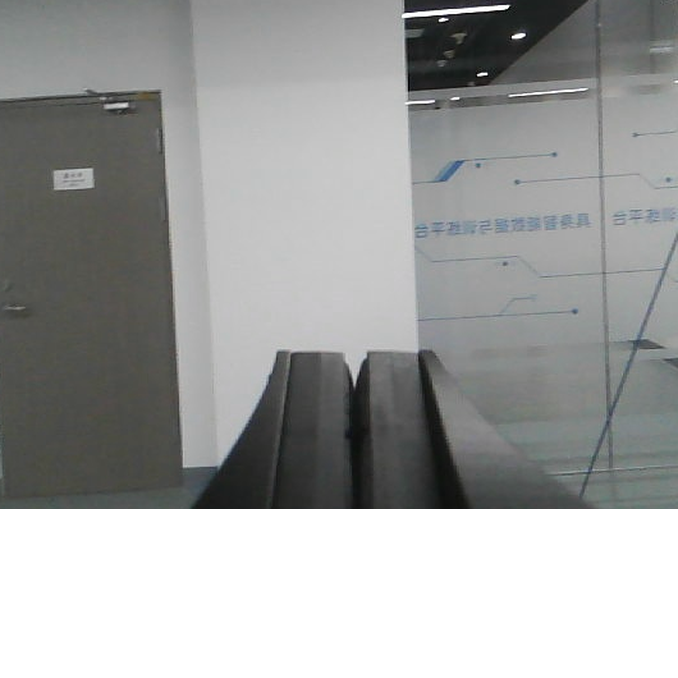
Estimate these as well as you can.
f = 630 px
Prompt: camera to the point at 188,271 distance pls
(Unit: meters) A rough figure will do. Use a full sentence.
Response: From where the picture was taken, the point at 188,271 is about 3.5 m away.

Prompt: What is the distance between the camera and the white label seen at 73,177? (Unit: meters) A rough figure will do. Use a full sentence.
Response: The estimated depth of the white label seen at 73,177 from the camera is 3.5 m.

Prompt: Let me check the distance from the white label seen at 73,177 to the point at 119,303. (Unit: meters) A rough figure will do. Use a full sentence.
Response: From the white label seen at 73,177 to the point at 119,303 it is 0.7 m.

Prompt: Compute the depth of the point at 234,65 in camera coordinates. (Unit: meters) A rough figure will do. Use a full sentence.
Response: The point at 234,65 lies at roughly 3.2 m from the camera.

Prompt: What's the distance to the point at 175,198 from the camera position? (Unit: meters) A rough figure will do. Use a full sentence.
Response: Judging by eye, the point at 175,198 is 3.5 m from the camera.

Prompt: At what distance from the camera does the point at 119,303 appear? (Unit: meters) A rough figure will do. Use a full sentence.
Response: Seen from the camera, the point at 119,303 lies at a depth of 3.6 m.

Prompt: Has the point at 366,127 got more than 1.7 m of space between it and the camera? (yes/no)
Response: Yes.

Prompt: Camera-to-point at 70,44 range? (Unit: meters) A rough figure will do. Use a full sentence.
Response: The camera is separated from the point at 70,44 by 3.5 m.

